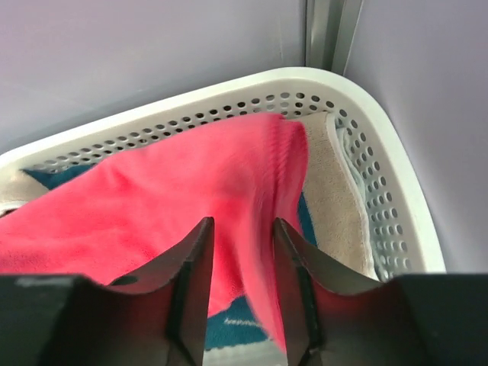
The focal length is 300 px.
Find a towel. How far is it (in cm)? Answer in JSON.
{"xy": [332, 194], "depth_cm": 23.6}
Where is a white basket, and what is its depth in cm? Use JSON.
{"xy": [404, 238], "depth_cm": 19.0}
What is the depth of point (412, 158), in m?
0.183
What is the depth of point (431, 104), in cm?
14.7
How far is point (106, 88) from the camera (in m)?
0.236
